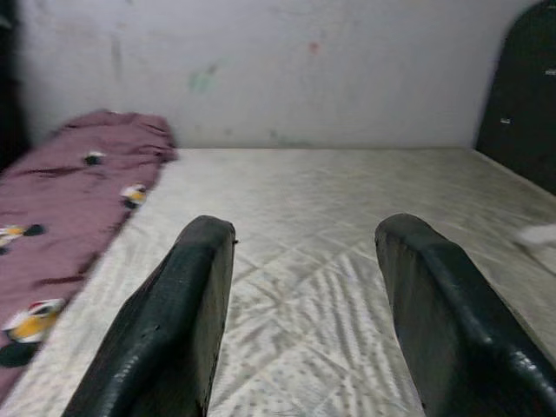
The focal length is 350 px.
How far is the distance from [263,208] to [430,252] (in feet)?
2.95

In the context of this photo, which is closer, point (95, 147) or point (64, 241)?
point (64, 241)

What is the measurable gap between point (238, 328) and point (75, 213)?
0.57m

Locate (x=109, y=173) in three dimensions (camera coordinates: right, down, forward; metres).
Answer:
(-0.523, -0.097, 1.092)

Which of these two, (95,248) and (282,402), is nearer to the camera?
(282,402)

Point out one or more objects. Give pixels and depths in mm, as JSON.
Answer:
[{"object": "mattress", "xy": [330, 252], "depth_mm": 798}, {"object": "blanket", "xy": [61, 200], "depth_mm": 954}]

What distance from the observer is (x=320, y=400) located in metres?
0.49

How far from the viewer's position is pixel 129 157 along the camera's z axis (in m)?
1.18

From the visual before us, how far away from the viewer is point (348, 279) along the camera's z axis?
2.351 ft

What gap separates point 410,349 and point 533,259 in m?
0.89

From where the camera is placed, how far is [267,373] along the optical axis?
20.68 inches

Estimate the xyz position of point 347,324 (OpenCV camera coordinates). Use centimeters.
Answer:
(12.0, 20.7, 61.1)

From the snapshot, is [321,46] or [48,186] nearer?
[48,186]

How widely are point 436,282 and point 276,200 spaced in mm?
953

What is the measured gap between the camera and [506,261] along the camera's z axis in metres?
0.78

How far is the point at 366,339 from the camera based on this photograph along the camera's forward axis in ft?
1.91

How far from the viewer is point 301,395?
0.49m

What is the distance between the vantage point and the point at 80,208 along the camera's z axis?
3.013ft
